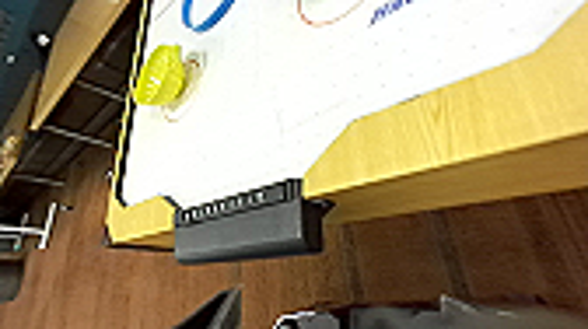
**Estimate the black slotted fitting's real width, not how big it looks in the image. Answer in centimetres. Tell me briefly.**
I'd estimate 6.9 cm.

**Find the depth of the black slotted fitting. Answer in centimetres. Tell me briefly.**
I'd estimate 34.2 cm.

